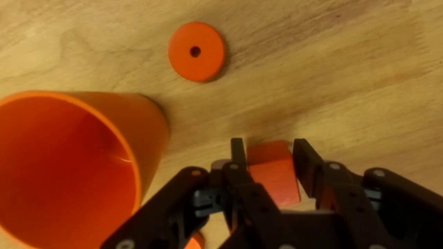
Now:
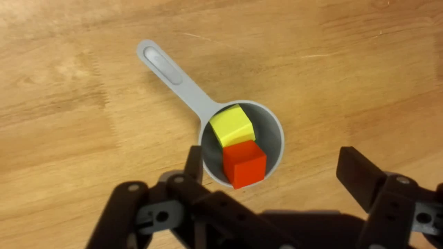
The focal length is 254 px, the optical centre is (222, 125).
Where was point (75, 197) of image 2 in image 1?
[355, 157]
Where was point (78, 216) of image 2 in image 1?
hidden
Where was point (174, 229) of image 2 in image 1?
on the gripper
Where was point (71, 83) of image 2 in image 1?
out of view
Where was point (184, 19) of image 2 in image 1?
out of view
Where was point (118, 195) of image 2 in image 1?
on the gripper
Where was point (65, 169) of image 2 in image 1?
[342, 117]
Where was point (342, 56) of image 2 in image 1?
out of view
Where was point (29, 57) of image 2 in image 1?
out of view
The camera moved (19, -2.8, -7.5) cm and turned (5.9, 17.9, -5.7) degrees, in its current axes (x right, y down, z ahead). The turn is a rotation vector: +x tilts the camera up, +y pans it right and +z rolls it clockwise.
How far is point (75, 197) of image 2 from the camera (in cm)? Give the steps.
Same point in image 1: (355, 157)
Lens distortion: small
Without the rotation = (355, 157) rotated by (-5.9, -17.9, 5.7) degrees = (263, 188)
Shift in x = 263 - 75 = 188 px
Pixels from centre = 263 - 222 = 41 px
Depth = (focal length * move right - pixels from centre * move ahead) / shift = (254 * 19 - 41 * (-7.5)) / 188 = (4826 - (-307.5)) / 188 = 5133.5 / 188 = 27.3 cm
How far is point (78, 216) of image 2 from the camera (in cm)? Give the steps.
Same point in image 1: hidden, so can't triangulate
Depth: about 27.8 cm
